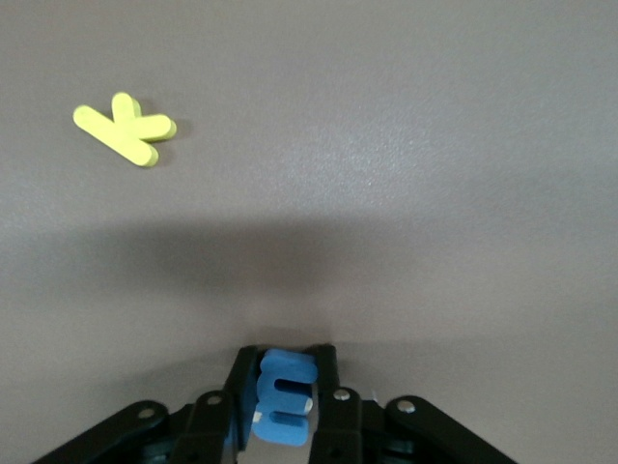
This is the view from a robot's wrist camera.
**Depth reading at the blue letter located at (283,395) in millimeters? Tell me briefly.**
148 mm or so.

**Estimate the distance from the camera to the surface at (460,143). Report lengths in millimeters. Answer in a sentence.**
It's 152 mm away.

**Guess how far the surface at (330,27) is from the lens. Report lengths in millimeters. Answer in a sentence.**
The surface at (330,27) sits about 148 mm away.

